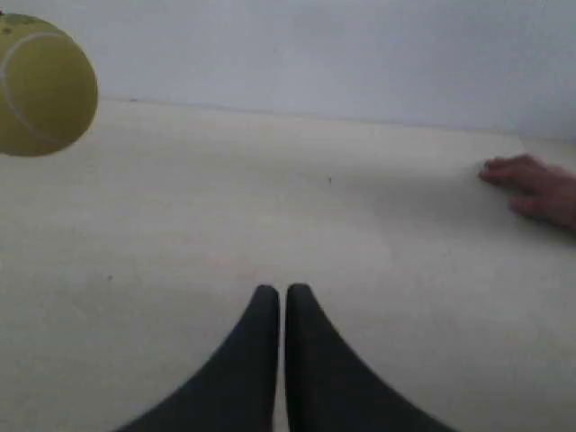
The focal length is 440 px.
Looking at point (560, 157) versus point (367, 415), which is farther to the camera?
point (560, 157)

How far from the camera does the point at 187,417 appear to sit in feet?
0.201

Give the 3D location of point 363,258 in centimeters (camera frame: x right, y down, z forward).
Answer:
(7.2, 5.8, 41.8)

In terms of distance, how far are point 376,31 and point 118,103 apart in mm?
380

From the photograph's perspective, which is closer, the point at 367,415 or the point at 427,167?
the point at 367,415

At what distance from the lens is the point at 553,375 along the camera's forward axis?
0.333 metres

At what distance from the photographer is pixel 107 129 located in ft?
1.908

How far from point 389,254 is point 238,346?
0.361m

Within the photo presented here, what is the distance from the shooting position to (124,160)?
0.521m

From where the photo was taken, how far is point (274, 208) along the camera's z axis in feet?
1.543

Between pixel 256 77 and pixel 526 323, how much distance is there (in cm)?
44.2

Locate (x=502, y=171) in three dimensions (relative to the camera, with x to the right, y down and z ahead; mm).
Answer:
(267, -31, 554)

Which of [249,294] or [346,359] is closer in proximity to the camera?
[346,359]

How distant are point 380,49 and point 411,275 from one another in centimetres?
33.0

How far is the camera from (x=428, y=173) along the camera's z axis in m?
0.573

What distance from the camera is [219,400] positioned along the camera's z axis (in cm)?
6.7

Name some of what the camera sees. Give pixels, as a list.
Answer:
- ball [40,83]

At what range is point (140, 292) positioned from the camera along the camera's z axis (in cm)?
35.4
